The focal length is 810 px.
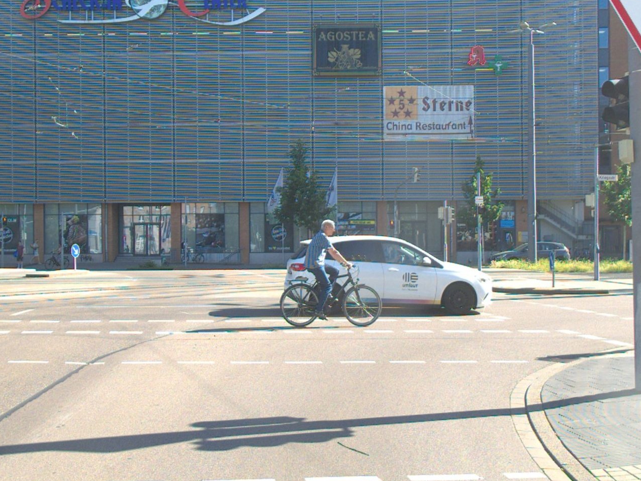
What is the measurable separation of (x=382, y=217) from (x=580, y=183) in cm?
1558

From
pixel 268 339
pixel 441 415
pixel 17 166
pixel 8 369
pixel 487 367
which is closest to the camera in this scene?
pixel 441 415

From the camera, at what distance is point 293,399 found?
799 cm

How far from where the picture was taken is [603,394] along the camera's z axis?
8.23 metres

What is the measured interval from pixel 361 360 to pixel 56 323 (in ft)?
20.6

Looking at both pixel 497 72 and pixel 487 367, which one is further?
pixel 497 72

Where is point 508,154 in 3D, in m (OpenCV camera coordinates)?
(14.42, -6.33, 63.17)

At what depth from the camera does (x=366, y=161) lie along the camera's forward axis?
63099 millimetres

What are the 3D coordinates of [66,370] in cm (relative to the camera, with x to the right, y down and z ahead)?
(-293, 143, 927)

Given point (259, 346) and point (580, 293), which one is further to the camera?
point (580, 293)

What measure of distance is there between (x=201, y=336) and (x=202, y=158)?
168 ft

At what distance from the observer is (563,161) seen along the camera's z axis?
65373mm

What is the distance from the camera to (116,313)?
16.2 meters

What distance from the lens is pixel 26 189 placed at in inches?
2454

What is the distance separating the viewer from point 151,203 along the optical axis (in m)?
65.3

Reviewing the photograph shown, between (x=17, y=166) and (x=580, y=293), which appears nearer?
(x=580, y=293)

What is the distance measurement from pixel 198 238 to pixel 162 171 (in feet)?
18.7

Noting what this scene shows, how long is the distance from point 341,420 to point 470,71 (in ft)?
193

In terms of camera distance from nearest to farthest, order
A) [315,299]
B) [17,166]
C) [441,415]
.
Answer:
[441,415] → [315,299] → [17,166]

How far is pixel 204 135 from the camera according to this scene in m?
62.7

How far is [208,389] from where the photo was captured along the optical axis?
8449 millimetres

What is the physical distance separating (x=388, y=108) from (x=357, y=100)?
2505 millimetres

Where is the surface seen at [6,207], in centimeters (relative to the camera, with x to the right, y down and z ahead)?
(-2463, -244, 6303)
